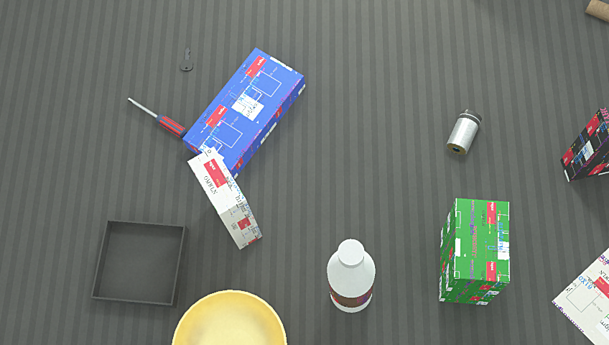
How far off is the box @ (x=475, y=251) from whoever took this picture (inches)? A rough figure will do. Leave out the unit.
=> 33
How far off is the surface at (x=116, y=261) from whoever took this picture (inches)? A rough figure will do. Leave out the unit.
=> 41
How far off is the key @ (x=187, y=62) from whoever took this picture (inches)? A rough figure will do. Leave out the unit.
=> 45
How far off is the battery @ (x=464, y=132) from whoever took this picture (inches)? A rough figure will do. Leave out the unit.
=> 41
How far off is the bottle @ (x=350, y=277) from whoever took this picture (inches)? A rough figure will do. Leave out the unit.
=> 33
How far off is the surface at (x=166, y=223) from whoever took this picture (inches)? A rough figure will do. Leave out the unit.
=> 41
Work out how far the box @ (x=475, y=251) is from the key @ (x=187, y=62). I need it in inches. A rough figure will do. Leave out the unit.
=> 22
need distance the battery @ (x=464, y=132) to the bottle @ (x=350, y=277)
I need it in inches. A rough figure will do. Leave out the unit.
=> 13
